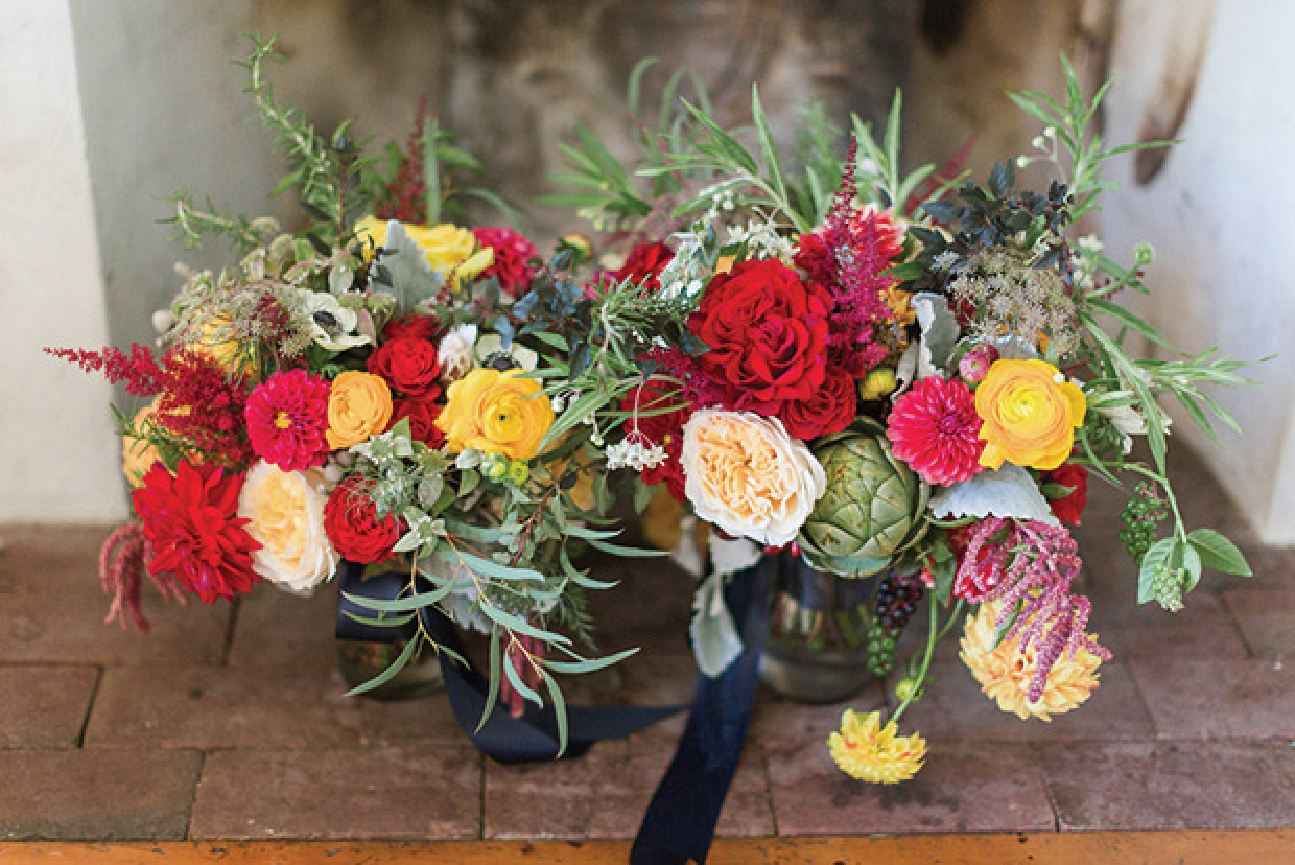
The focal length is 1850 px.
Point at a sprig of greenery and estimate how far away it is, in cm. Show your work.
Location: (310, 155)
Edge pixels: (253, 36), (345, 239)
Apparent size = sqrt((345 - 253)^2 + (239 - 36)^2) = 223 px
True size: about 15.0 cm
Depth = focal length * true size / apparent size = 1850 * 15.0 / 223 = 124.4 cm
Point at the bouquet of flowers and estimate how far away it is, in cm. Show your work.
Location: (897, 391)
Edge pixels: (583, 134), (1179, 604)
Apparent size = sqrt((1179 - 583)^2 + (604 - 134)^2) = 759 px
True size: about 46.1 cm
Depth = focal length * true size / apparent size = 1850 * 46.1 / 759 = 112.4 cm
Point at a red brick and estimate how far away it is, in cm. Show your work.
Location: (339, 795)
Edge pixels: (197, 799), (479, 790)
Apparent size = sqrt((479 - 197)^2 + (799 - 790)^2) = 282 px
True size: about 19.1 cm
Depth = focal length * true size / apparent size = 1850 * 19.1 / 282 = 125.3 cm
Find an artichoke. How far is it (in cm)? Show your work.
Location: (863, 504)
Edge pixels: (851, 575), (876, 425)
Apparent size = sqrt((876 - 851)^2 + (575 - 425)^2) = 152 px
True size: about 9.2 cm
Depth = focal length * true size / apparent size = 1850 * 9.2 / 152 = 112.0 cm
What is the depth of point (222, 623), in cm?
141.0
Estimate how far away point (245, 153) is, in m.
1.505
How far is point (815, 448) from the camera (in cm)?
114.2
